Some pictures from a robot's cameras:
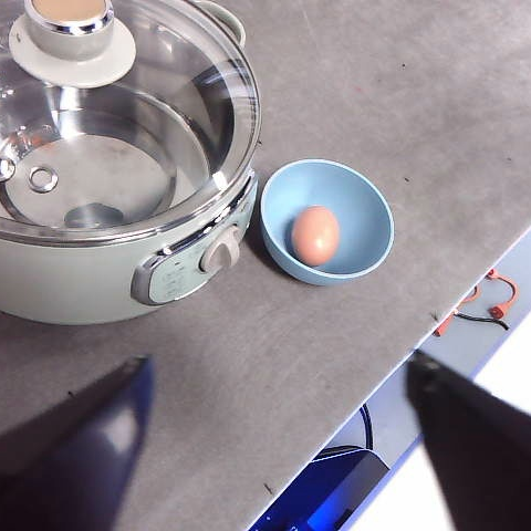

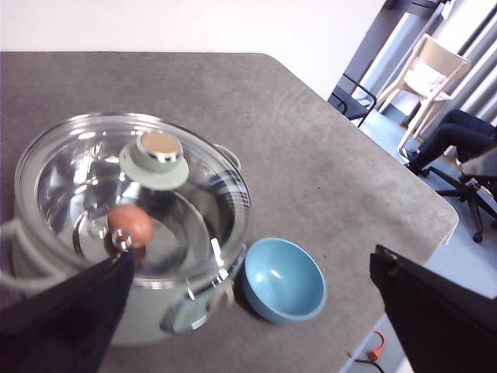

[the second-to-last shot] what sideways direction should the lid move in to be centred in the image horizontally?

right

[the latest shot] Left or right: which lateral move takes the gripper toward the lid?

left

